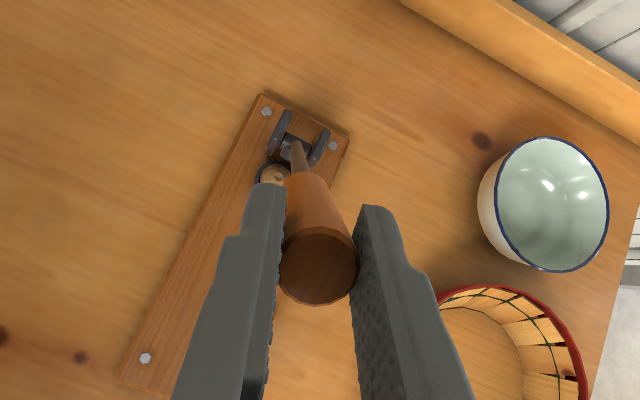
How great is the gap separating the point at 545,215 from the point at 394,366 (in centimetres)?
55.7

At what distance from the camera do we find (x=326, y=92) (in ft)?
1.644

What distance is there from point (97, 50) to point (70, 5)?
0.182ft

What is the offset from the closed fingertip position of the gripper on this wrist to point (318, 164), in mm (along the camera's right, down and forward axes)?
(-1, -41, 320)

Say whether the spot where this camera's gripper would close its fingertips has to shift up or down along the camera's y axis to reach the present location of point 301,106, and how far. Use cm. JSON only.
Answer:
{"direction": "up", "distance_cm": 11.2}

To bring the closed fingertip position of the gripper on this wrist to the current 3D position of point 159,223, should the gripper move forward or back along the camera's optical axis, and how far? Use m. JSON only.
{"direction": "forward", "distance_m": 0.290}

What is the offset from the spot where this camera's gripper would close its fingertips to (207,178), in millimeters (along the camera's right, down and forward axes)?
(-123, -25, 307)

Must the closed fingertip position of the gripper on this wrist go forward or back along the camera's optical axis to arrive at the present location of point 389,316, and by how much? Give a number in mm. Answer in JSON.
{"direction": "back", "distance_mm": 60}

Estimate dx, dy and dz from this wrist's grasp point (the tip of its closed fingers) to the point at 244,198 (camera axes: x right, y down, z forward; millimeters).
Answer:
(-80, -2, 295)

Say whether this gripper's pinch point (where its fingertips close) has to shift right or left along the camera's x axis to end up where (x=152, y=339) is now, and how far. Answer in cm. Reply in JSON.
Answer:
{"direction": "left", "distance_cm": 16.3}

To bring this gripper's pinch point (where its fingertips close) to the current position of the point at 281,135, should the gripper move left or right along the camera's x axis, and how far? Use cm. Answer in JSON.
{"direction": "left", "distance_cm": 3.6}

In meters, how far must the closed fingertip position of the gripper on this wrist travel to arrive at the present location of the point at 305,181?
0.027

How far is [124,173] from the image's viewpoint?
43.3cm

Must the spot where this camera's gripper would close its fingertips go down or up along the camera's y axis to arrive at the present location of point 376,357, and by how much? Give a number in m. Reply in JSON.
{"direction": "down", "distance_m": 0.032}

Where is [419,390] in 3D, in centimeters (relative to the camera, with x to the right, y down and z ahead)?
(1.7, 3.3, 7.1)

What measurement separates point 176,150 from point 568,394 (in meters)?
0.523

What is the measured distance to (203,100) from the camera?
0.463 metres

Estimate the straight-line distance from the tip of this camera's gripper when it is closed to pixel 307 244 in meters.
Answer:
0.038

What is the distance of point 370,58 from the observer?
52.1cm

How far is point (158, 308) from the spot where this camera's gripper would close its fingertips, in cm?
32.3
